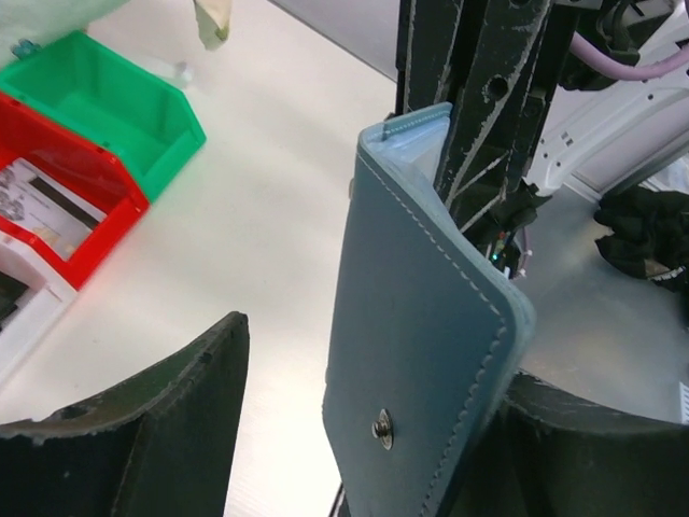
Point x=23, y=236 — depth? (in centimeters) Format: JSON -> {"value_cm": 38.5}
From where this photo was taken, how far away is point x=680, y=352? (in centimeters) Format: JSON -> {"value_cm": 77.8}
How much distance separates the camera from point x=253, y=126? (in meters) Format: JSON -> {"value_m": 0.642}
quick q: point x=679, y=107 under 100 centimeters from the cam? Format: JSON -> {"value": true}
